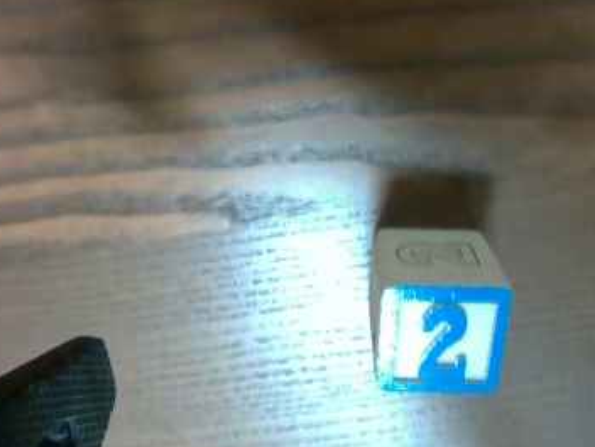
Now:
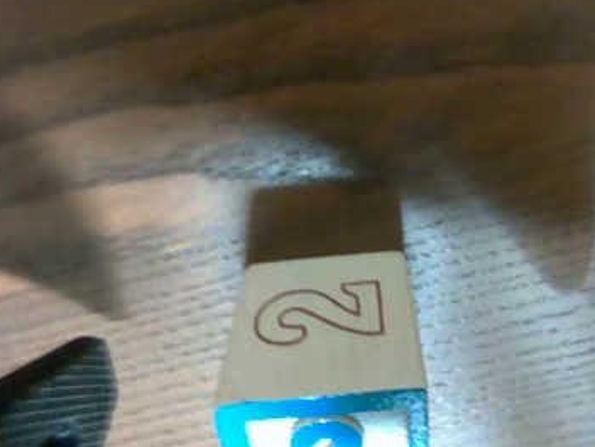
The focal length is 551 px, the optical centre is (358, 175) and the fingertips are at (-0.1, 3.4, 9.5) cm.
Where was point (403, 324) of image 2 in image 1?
[490, 262]
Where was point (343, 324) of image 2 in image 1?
[453, 260]
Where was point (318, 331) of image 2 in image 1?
[438, 261]
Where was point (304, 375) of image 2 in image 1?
[436, 278]
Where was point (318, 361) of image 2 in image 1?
[442, 273]
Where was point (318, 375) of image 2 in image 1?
[445, 278]
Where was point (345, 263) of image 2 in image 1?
[447, 233]
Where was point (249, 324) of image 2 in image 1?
[391, 254]
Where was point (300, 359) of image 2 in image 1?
[429, 271]
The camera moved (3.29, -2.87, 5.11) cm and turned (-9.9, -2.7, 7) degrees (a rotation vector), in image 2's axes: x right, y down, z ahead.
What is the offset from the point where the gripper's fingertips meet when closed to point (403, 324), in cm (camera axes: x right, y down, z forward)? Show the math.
Match in image 1: (490, 262)
Lens distortion: small
With the camera's turn undone = (490, 262) rotated by (9.9, 2.7, -7) degrees = (520, 148)
Shift in y = 148 - 324 = -176 px
Pixels from centre = 148 - 175 = -27 px
Depth = (focal length * move down - pixels from centre * move ahead) / shift = (551 * (-2.87) - (-27) * 5.11) / (-176) = (-1581.37 - (-137.97)) / (-176) = -1443.4 / (-176) = 8.2 cm
Right of the camera = (x - centre x) * depth / focal length = (403 - 358) * 8.2 / 551 = 0.7 cm
Down from the camera = (y - centre y) * depth / focal length = (324 - 175) * 8.2 / 551 = 2.2 cm
Offset = (right, down, depth) - fingertips = (0.7, 2.2, 8.2) - (-0.1, 3.4, 9.5) = (0.8, -1.2, -1.3) cm
Would closing now pinch that exact spot? maybe
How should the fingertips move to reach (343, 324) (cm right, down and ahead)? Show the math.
Match in image 1: (453, 260)
Lens distortion: small
With the camera's turn undone = (453, 260) rotated by (9.9, 2.7, -7) degrees = (483, 151)
Shift in y = 151 - 324 = -173 px
Pixels from centre = 151 - 175 = -24 px
Depth = (focal length * move down - pixels from centre * move ahead) / shift = (551 * (-2.87) - (-24) * 5.11) / (-173) = (-1581.37 - (-122.64)) / (-173) = -1458.73 / (-173) = 8.4 cm
Right of the camera = (x - centre x) * depth / focal length = (343 - 358) * 8.4 / 551 = -0.2 cm
Down from the camera = (y - centre y) * depth / focal length = (324 - 175) * 8.4 / 551 = 2.3 cm
Offset = (right, down, depth) - fingertips = (-0.2, 2.3, 8.4) - (-0.1, 3.4, 9.5) = (-0.1, -1.1, -1.1) cm
Would closing now pinch that exact spot? maybe
